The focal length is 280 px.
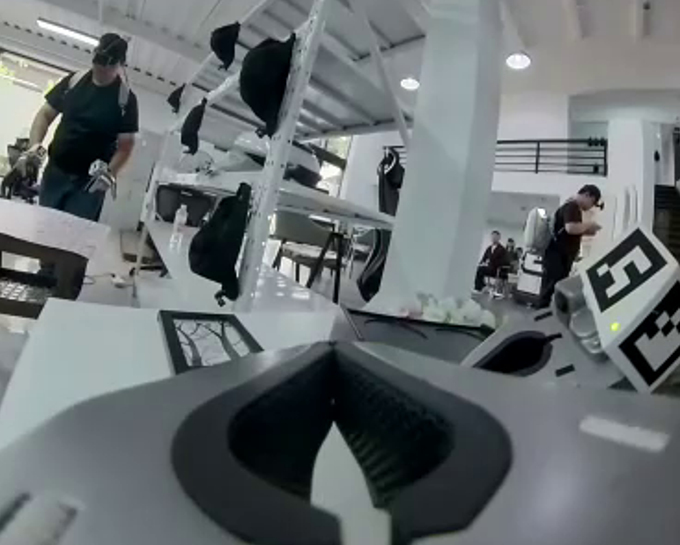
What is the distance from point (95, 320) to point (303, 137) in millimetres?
1527

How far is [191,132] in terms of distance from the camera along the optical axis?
108.4cm

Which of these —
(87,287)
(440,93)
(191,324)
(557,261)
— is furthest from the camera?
(557,261)

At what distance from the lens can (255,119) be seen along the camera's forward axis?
1.387 metres

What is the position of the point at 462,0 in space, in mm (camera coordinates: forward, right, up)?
(661, 470, 955)

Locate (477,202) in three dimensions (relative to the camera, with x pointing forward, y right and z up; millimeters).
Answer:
(799, 432, 204)

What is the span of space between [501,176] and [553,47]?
3521mm

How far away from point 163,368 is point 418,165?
831mm

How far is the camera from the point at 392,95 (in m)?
0.788

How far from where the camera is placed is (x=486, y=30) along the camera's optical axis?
26.78 inches

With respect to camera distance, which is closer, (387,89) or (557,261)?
(387,89)

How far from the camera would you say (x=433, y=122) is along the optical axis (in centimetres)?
78.0

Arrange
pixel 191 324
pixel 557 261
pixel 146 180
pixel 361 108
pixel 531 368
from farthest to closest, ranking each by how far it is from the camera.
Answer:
pixel 146 180 → pixel 557 261 → pixel 361 108 → pixel 191 324 → pixel 531 368

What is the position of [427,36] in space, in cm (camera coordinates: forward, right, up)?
(77.4, 34.3, 86.1)

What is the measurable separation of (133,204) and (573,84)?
30.719 ft

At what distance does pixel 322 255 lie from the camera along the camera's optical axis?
1718 millimetres

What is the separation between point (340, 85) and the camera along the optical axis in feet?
2.775

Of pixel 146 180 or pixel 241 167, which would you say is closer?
pixel 241 167

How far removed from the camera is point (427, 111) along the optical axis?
790mm

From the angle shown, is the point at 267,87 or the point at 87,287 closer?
the point at 267,87

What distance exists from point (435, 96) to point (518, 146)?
20.712ft

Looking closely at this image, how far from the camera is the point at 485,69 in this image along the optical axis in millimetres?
699

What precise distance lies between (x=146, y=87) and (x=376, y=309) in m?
5.562
